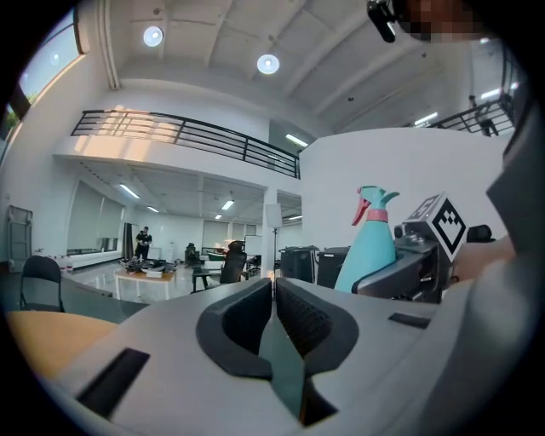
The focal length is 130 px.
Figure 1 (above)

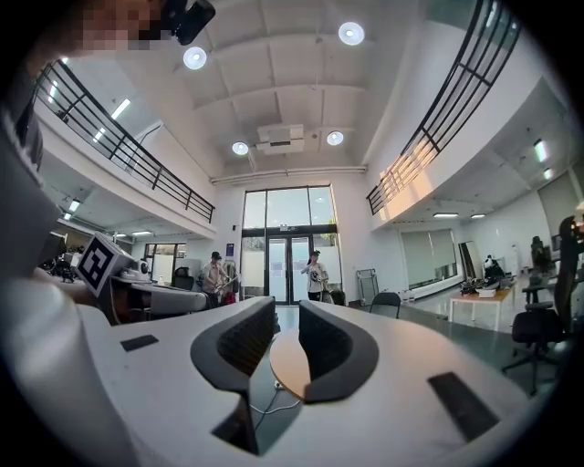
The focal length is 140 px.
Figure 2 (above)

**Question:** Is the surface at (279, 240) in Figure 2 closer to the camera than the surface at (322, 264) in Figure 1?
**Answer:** no

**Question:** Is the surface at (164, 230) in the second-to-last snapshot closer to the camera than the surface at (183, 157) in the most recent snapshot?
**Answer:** no

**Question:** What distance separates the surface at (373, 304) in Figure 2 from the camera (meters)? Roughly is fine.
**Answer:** 1.7 m

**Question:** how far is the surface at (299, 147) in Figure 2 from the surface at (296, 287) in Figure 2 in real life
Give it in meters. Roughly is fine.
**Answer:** 4.4 m

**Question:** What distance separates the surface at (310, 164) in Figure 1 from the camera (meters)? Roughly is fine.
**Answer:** 2.9 m

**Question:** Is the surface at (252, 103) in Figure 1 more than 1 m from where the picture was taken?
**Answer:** yes

